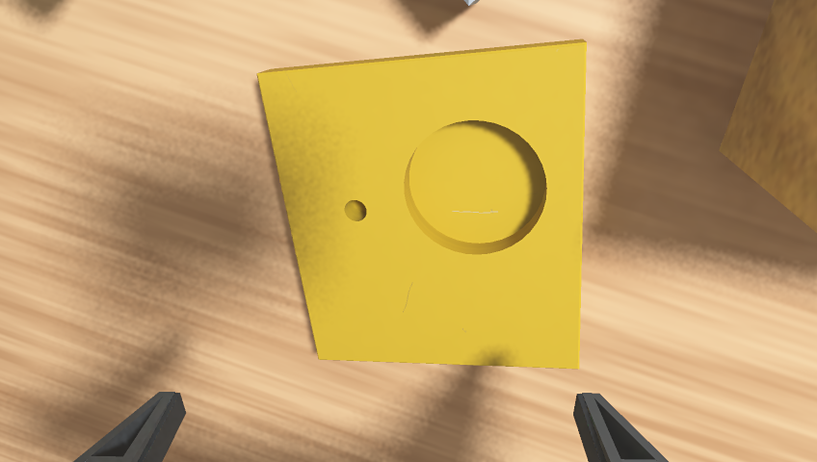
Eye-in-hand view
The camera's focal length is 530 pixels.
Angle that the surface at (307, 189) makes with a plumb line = 90°
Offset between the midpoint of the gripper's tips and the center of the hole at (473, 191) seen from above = 3.8 cm
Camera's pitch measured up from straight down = 27°
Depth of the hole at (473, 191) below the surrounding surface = 0.7 cm
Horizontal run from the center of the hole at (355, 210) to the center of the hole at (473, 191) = 3.3 cm
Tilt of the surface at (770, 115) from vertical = 0°
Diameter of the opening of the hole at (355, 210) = 0.6 cm
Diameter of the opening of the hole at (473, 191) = 3.7 cm
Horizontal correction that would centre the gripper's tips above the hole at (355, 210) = 3.2 cm
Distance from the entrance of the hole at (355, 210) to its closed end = 0.7 cm
